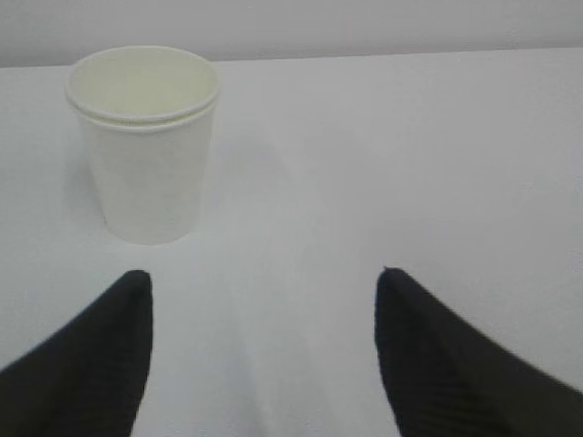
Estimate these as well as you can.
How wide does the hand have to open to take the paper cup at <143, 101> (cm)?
6 cm
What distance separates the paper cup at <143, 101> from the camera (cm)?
27 cm
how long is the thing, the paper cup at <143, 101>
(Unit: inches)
4 in
